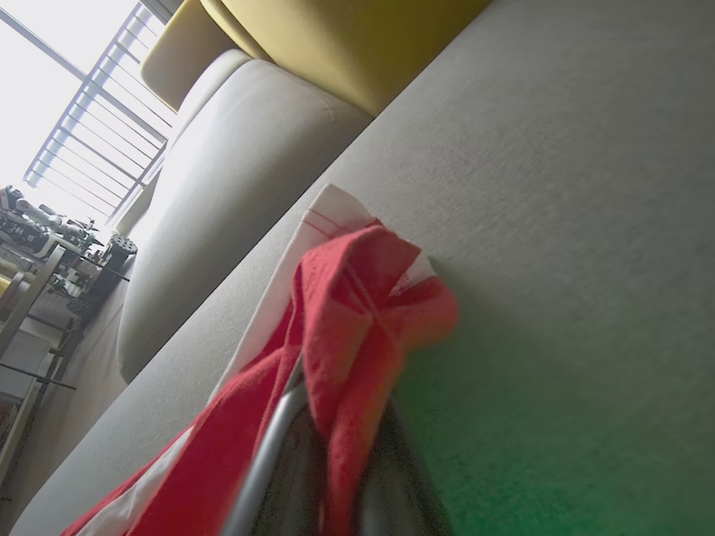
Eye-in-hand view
Operator: How far away from the viewer does the surface at (47, 114) sit?
(A) 2.19 m
(B) 4.39 m
(C) 3.10 m
Robot: C
Operator: Along the viewing direction, how far away is the surface at (681, 182)?
(A) 0.08 m
(B) 0.11 m
Robot: B
Operator: If I drew a straight line from the surface at (681, 182) to the surface at (47, 114), how long would it be?
(A) 6.38 m
(B) 2.00 m
(C) 4.33 m
(D) 2.94 m
Robot: C
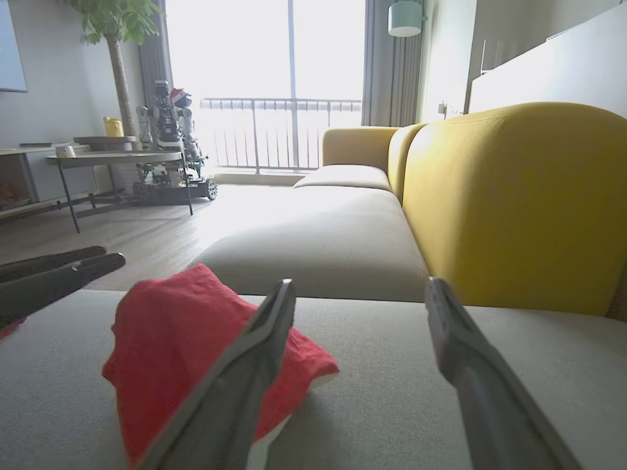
Operator: How far away from the viewer does the surface at (219, 390) sit?
(A) 0.10 m
(B) 0.15 m
(C) 0.22 m
(D) 0.07 m
Robot: D
Operator: Along the viewing direction, how far away is the surface at (162, 63)?
(A) 6.79 m
(B) 21.16 m
(C) 11.99 m
(D) 3.85 m
Robot: D
Operator: If I drew a straight line from the surface at (219, 390) to the surface at (445, 305), how long would it be?
(A) 0.06 m
(B) 0.02 m
(C) 0.12 m
(D) 0.03 m
Robot: A
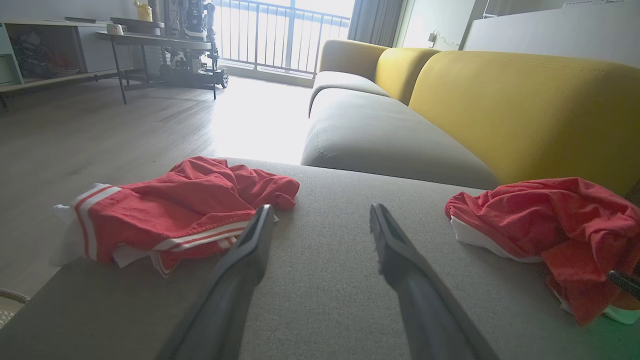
Operator: How far away from the viewer does the surface at (244, 122) sit?
(A) 3.29 m
(B) 5.90 m
(C) 10.61 m
(D) 1.83 m
Robot: D
Operator: Along the viewing direction, how far away is the surface at (385, 105)?
(A) 2.07 m
(B) 0.43 m
(C) 0.73 m
(D) 1.23 m
Robot: D
Operator: If I drew a straight line from the surface at (132, 150) to the surface at (385, 105), how long would it be?
(A) 0.64 m
(B) 2.56 m
(C) 1.28 m
Robot: C
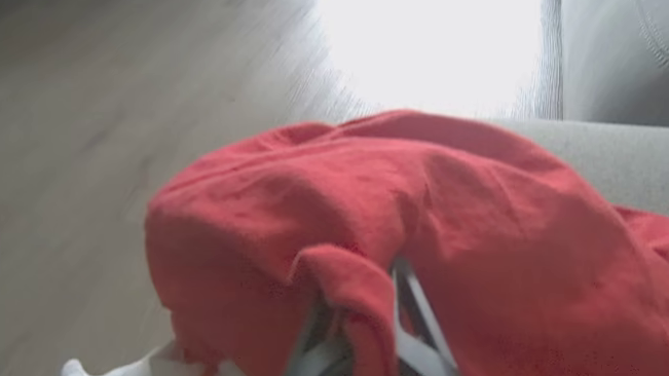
Operator: How far away from the viewer does the surface at (341, 351) sit?
(A) 0.12 m
(B) 0.05 m
(C) 0.08 m
(D) 0.03 m
Robot: C
Operator: Along the viewing direction, how far away is the surface at (107, 238)?
(A) 0.87 m
(B) 0.42 m
Robot: A
Operator: If I drew a straight line from the surface at (41, 290) to the surface at (107, 238), how long would it be?
(A) 0.04 m
(B) 0.07 m
(C) 0.13 m
Robot: C
